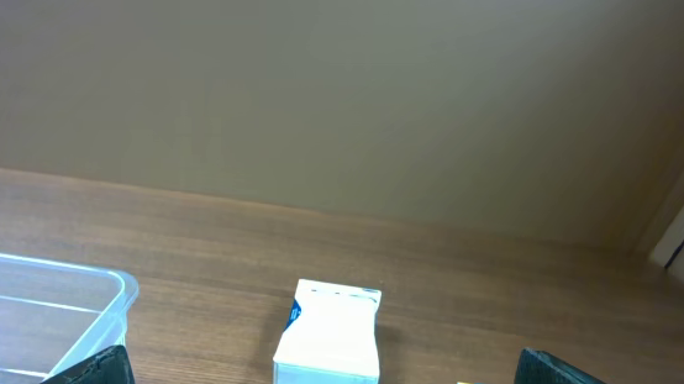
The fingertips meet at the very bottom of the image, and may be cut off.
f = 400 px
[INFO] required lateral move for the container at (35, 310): left
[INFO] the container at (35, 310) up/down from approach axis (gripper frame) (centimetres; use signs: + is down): 9.5
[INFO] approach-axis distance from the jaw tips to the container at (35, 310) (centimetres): 14.4
